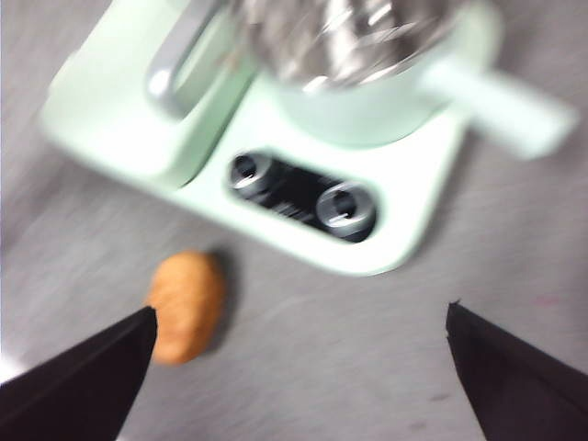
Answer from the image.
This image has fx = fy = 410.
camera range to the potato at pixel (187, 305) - 33cm.
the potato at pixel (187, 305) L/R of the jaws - Left.
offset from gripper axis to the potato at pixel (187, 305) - Left 9cm, down 11cm.
